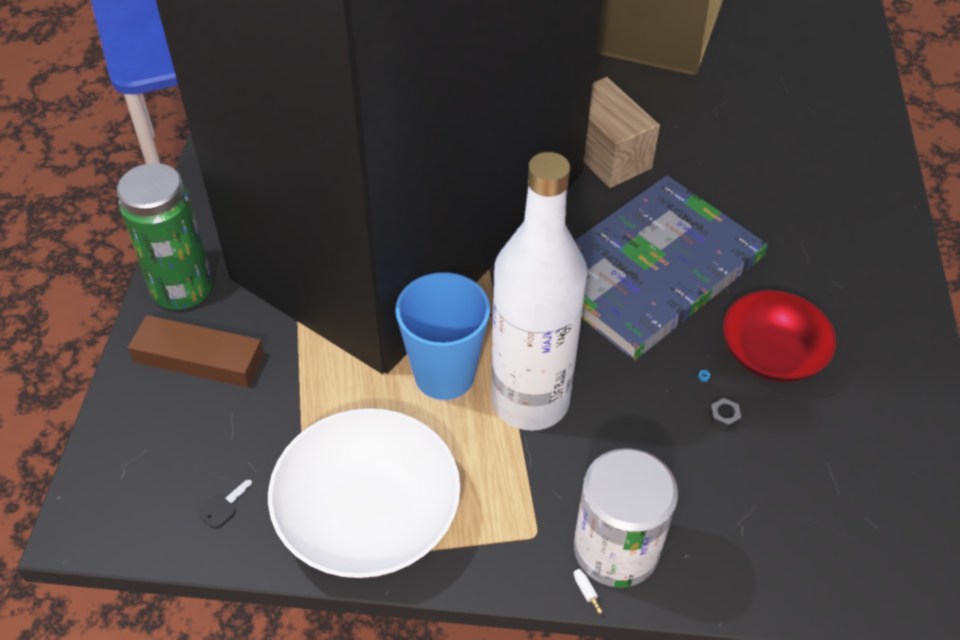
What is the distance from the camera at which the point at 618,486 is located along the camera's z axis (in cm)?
84.3

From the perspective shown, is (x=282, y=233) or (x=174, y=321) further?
(x=174, y=321)

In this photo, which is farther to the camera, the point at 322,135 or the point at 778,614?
the point at 778,614

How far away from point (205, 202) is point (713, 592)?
679 mm

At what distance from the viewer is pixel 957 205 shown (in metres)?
2.471

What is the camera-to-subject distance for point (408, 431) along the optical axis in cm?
96.8

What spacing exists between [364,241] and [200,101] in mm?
186

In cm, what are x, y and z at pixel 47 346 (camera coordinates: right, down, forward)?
(-88.6, 5.4, 219.2)

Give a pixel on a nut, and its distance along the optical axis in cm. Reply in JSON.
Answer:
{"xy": [722, 421], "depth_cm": 99.7}

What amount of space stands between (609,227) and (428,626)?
95.4 cm

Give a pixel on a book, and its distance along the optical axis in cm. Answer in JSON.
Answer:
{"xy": [659, 264], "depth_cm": 111.0}

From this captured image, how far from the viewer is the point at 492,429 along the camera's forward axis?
3.292 ft

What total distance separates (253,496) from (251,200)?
10.51 inches

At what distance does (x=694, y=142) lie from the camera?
4.119 feet

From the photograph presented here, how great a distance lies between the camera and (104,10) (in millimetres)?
2143

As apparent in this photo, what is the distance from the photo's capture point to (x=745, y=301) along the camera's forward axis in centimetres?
106.6

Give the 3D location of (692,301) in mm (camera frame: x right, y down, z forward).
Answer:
(214, -19, 1080)

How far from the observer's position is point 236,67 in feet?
2.761
